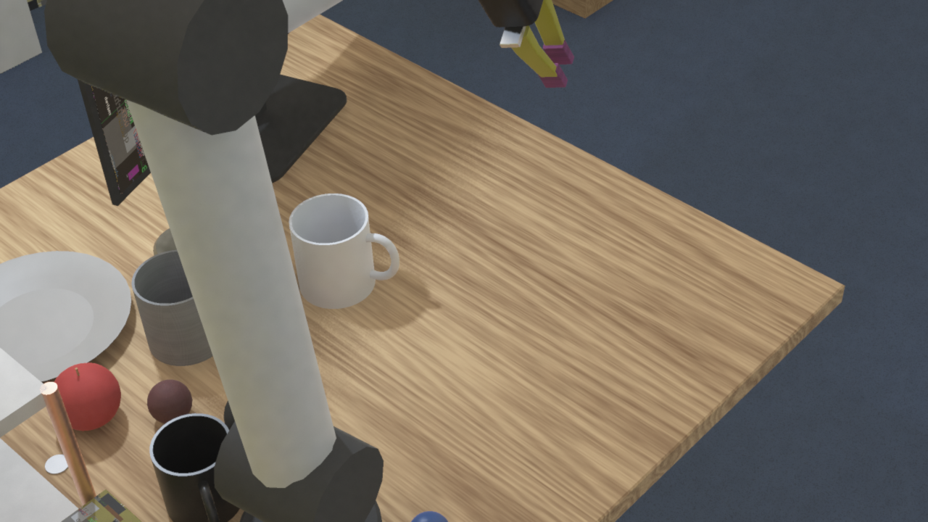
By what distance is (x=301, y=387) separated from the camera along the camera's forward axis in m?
1.115

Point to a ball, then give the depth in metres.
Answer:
(169, 400), 1.420 metres

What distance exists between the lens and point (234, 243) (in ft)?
3.199

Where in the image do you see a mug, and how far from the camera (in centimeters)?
[171, 321], 146.6 centimeters

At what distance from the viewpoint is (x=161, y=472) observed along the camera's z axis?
1.295m

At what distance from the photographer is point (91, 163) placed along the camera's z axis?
1797 millimetres

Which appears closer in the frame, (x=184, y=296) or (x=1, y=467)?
(x=1, y=467)

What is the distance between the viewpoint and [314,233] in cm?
160.0

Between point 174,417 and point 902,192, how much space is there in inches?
80.83

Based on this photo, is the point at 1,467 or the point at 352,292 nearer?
the point at 1,467

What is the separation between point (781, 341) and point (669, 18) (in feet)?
7.164

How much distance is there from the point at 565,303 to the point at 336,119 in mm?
475

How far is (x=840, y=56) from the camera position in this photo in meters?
3.397

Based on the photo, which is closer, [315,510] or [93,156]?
[315,510]

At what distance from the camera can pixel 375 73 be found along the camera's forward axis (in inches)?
75.91

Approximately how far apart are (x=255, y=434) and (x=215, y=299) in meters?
0.173

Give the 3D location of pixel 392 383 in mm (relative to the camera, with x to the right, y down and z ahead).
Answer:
(-79, 135, 1482)

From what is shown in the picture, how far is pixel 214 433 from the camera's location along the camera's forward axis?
135.6 centimetres

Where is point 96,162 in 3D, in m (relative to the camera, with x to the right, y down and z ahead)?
(-0.492, -0.131, 1.798)
